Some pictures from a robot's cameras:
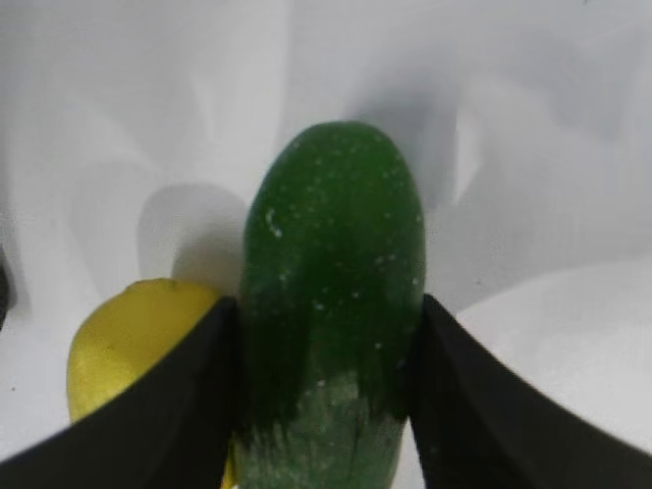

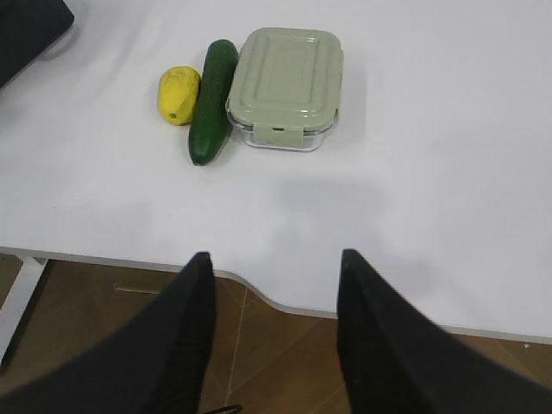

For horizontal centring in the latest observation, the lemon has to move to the right.
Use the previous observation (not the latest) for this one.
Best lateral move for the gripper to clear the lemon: right.
